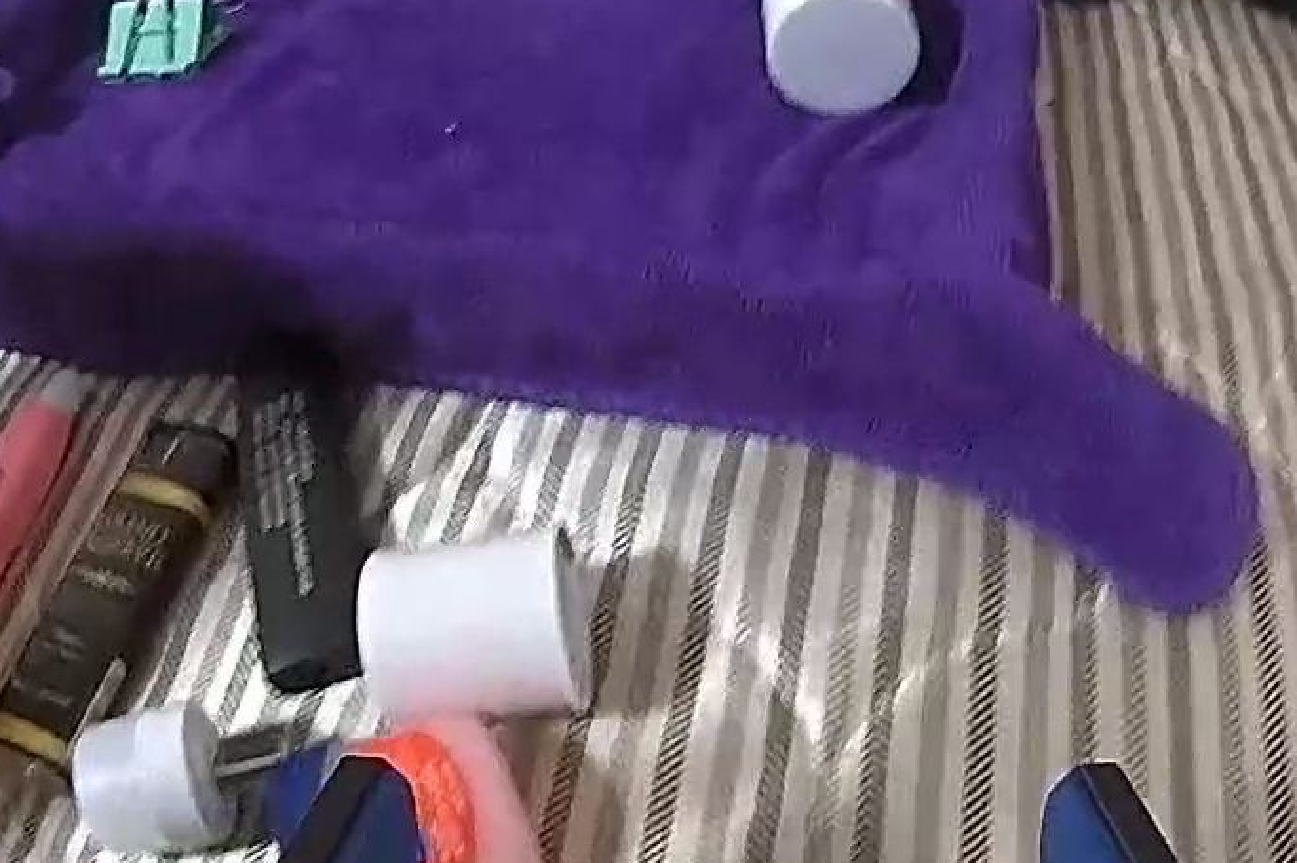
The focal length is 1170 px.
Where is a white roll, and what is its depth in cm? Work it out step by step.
Position in the image: (468, 613)
Edges: (468, 542), (479, 718)
Size in the image = √((479 − 468)² + (718 − 542)²) = 176 px
Physical size ≈ 2.7 cm
Depth = focal length × physical size / size in the image = 1170 × 2.7 / 176 = 17.9 cm
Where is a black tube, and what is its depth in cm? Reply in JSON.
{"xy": [297, 517], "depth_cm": 20.1}
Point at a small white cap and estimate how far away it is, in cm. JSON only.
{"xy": [145, 774], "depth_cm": 15.9}
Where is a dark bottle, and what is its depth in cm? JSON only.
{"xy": [107, 594], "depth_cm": 19.5}
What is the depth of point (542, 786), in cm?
17.7
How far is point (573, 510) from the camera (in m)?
0.210
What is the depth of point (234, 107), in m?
0.306
